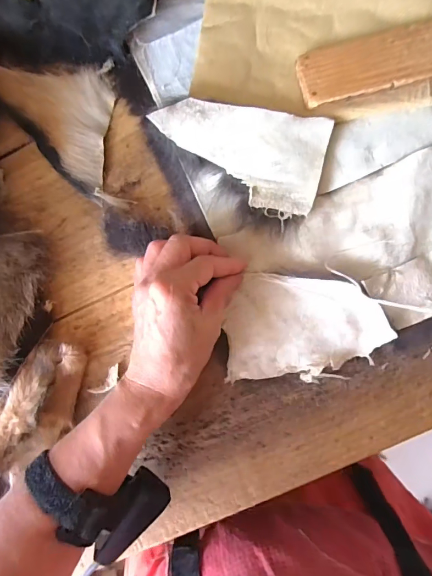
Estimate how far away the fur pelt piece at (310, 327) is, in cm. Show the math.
Endpoints: (223, 330), (394, 330)
Actual span ≈ 14.1 cm
Span in the image = 394 - 223 = 171 px
Focal length ≈ 370 px
Distance = focal length · actual span / span in the image = 370 · 14.1 / 171 = 30.5 cm
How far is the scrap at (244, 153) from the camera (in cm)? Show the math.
Endpoints: (146, 117), (328, 145)
Actual span ≈ 15.2 cm
Span in the image = √((328 - 146)² + (145 - 117)²) = 184 px
Distance = focal length · actual span / span in the image = 370 · 15.2 / 184 = 30.6 cm
